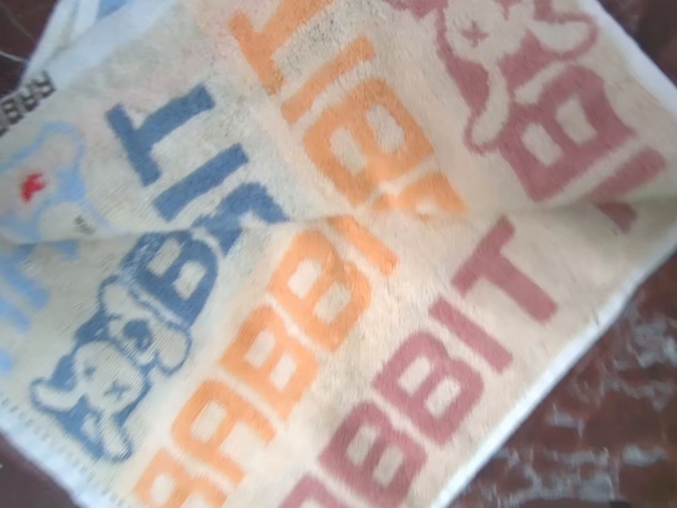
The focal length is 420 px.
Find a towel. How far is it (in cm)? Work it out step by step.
Position in the image: (320, 199)
Edge pixels: (93, 22), (524, 417)
Size in pixels = sqrt((524 - 93)^2 + (417 - 22)^2) = 585 px
True size: about 24.1 cm
Depth = focal length * true size / size in pixels = 420 * 24.1 / 585 = 17.3 cm
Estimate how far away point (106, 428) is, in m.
0.205
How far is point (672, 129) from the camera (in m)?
0.165
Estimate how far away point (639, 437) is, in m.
0.182
